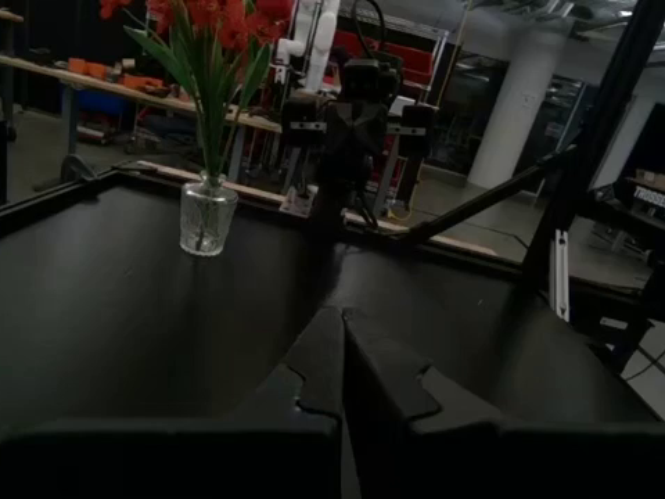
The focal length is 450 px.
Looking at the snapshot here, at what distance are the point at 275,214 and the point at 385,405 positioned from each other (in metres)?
0.708

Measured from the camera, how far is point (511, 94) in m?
5.097

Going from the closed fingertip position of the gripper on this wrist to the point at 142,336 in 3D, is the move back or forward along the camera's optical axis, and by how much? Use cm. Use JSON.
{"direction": "forward", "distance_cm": 26.8}

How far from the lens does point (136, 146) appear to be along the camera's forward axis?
12.886 feet

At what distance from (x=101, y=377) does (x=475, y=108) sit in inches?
212.60

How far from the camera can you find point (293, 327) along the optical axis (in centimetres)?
45.4

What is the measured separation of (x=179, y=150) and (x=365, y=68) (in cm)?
338.8

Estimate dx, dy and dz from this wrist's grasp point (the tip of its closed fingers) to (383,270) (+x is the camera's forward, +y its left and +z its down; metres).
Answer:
(0.562, -0.070, 0.012)

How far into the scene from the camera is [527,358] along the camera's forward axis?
0.525 m

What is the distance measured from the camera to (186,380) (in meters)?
0.341

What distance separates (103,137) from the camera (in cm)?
391.2

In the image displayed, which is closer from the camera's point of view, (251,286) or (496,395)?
(496,395)

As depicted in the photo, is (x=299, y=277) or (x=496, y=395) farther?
(x=299, y=277)

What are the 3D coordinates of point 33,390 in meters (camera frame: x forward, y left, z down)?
(0.291, 0.205, 0.096)

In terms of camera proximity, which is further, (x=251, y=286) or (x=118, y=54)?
(x=118, y=54)

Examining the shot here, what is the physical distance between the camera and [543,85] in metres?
5.026

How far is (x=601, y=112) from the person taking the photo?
691 millimetres

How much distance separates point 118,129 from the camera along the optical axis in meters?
3.924

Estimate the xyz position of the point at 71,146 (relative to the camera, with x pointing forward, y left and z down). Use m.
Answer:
(3.193, 1.942, -0.766)

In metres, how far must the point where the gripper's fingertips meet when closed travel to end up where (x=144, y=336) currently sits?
0.321

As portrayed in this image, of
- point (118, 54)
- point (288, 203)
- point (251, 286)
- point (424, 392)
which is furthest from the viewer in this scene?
point (118, 54)

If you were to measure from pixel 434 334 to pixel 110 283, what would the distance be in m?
0.358

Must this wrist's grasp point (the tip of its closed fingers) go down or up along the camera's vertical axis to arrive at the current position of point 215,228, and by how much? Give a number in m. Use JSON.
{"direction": "up", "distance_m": 0.047}

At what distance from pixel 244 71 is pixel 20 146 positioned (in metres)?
3.999

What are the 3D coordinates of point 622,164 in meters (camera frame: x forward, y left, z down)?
(5.173, -3.215, -0.946)

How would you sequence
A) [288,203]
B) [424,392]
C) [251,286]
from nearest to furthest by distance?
[424,392] < [251,286] < [288,203]

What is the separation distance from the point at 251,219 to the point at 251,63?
0.322 meters
